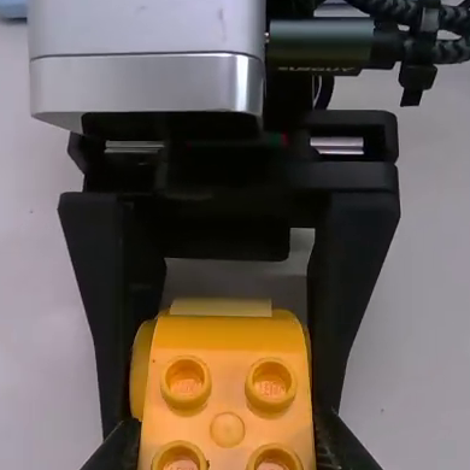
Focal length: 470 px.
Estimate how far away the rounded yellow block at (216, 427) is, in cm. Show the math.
True span ≈ 3.2 cm
Opposite edges: (142, 427), (311, 427)
Apparent span = 311 − 142 = 169 px
Depth = focal length × true span ÷ apparent span = 470 × 3.2 ÷ 169 = 8.9 cm
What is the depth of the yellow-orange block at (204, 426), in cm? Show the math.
True span ≈ 3.2 cm
Opposite edges: (141, 426), (312, 426)
Apparent span = 312 − 141 = 171 px
Depth = focal length × true span ÷ apparent span = 470 × 3.2 ÷ 171 = 8.8 cm
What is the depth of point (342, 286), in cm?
12.8
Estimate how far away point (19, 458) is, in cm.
16.0
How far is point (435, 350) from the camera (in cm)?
17.6
